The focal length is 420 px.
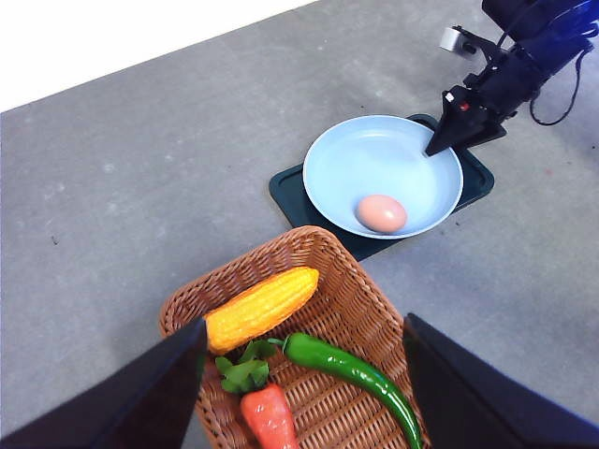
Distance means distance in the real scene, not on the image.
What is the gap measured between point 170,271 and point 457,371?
46.4 centimetres

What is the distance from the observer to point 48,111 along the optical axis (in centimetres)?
67.4

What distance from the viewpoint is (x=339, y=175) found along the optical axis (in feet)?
1.918

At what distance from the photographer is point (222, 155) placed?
2.021 feet

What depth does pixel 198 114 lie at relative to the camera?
0.666m

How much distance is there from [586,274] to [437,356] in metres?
0.501

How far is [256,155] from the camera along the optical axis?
2.019 feet

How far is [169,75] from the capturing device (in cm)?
72.2

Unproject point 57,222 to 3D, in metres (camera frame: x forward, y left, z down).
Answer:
(0.553, 0.328, -0.002)

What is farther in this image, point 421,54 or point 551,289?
point 421,54

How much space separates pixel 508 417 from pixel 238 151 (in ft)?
1.907

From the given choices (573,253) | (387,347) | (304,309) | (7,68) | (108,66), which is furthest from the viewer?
(108,66)

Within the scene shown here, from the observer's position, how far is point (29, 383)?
439mm

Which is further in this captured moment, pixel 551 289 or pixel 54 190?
pixel 54 190

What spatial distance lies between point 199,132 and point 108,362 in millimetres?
347

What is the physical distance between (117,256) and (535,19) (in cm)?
54.3

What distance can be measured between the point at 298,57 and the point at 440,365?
0.726 metres

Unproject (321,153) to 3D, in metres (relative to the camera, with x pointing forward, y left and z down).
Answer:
(0.590, -0.014, -0.098)

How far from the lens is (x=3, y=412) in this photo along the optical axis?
0.422 m

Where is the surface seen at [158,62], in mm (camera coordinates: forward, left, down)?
(743, 265, -281)

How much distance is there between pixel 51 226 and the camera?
0.549m

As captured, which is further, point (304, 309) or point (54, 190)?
point (54, 190)

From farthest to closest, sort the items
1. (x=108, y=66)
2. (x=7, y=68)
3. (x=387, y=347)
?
(x=108, y=66) > (x=7, y=68) > (x=387, y=347)
